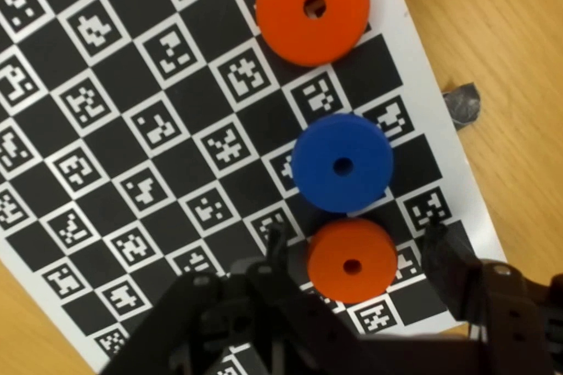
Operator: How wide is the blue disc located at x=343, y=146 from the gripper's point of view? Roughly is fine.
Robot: about 4 cm
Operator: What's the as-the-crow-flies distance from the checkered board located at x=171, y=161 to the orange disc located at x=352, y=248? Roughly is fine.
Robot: about 8 cm
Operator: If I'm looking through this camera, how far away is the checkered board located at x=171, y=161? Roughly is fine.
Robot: about 16 cm
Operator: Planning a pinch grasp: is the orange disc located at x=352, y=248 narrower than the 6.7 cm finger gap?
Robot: yep
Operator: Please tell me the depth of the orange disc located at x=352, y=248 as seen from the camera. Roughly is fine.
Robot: about 16 cm
